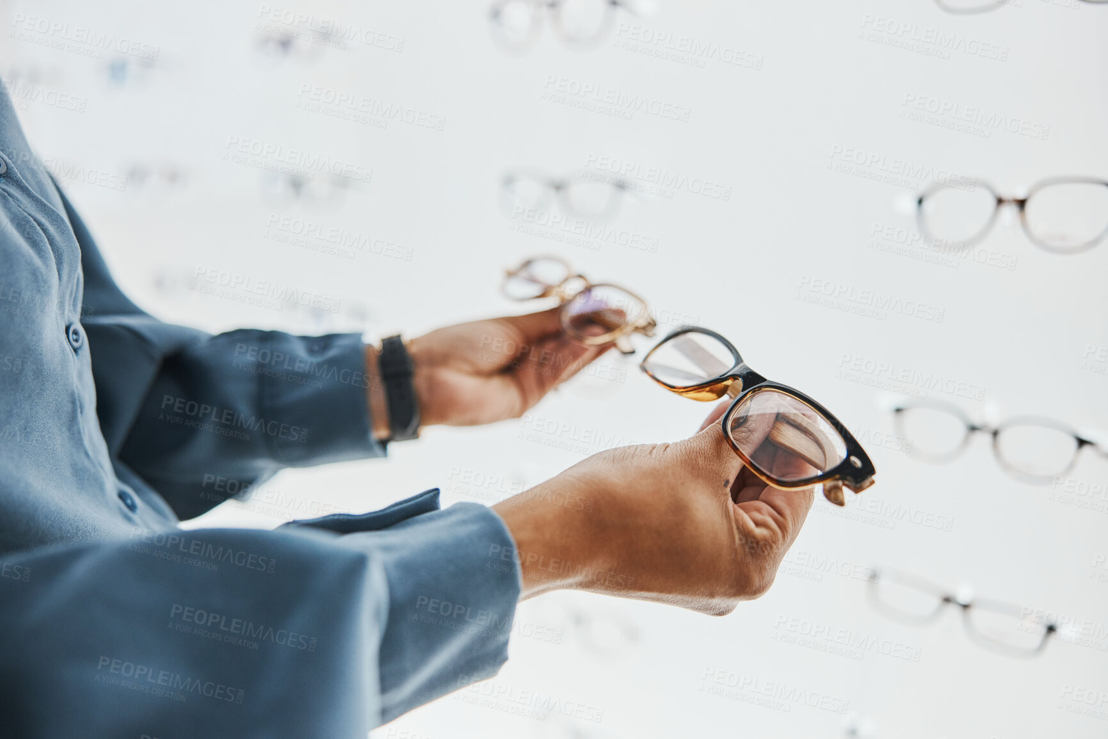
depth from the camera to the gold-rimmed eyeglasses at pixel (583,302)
53.2 centimeters
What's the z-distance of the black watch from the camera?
47.3 centimeters
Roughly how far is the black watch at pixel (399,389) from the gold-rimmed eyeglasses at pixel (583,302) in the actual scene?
14.5 centimeters
